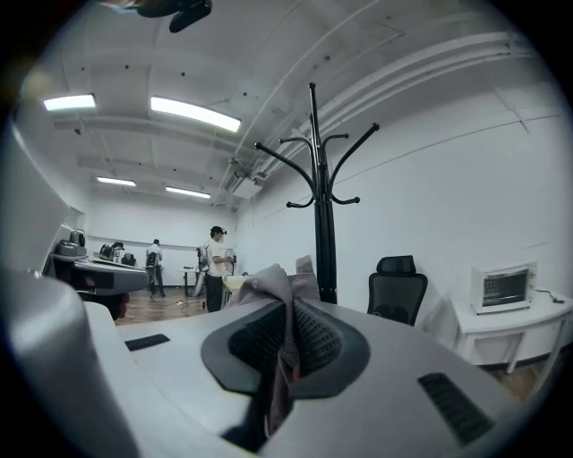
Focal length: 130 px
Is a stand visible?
Yes.

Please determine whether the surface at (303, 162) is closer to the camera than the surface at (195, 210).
Yes.

